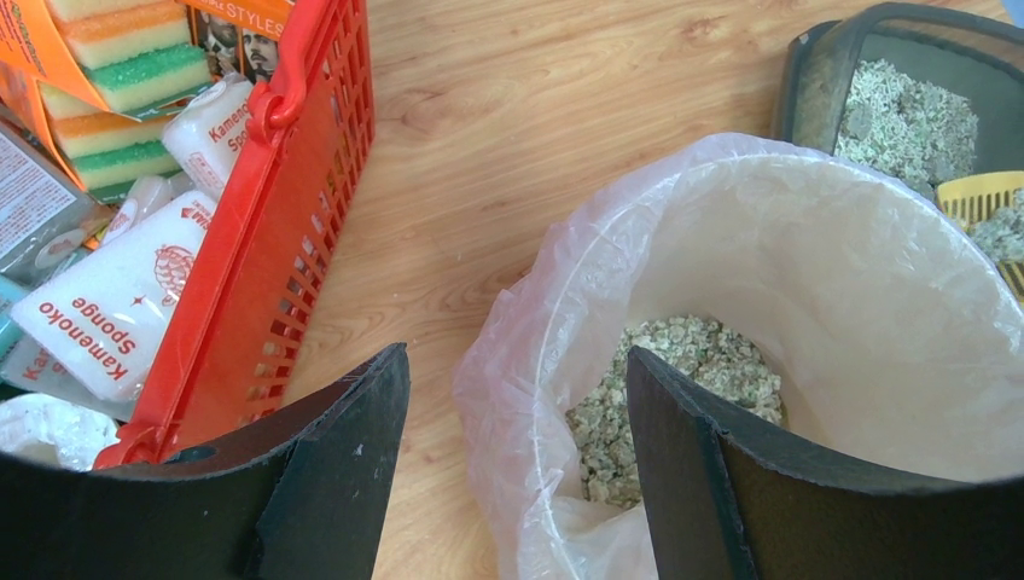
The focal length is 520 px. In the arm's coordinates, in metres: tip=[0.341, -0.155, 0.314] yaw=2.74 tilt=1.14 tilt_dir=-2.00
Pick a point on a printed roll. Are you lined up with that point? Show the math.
Printed roll: pixel (204, 133)
Where the gripper would land if it went straight down: (504, 376)
Error right in the image ≈ -0.174 m
Error up in the image ≈ 0.143 m
Image right, in the arm's axes = (cos(yaw), sin(yaw)) = (cos(2.74), sin(2.74)) = (-0.920, 0.391)
Image up, in the arm's axes = (-sin(yaw), cos(yaw)) = (-0.391, -0.920)
Move = error right * image right + error up * image up = -0.174 * (-0.920, 0.391) + 0.143 * (-0.391, -0.920) = (0.104, -0.200) m
Target = tip + move = (0.341, -0.155) + (0.104, -0.200) = (0.445, -0.355) m
Distance to move = sqrt(0.104^2 + (-0.200)^2) = 0.225 m
Lined up (within 0.02 m)? 0.225 >= 0.02, so no
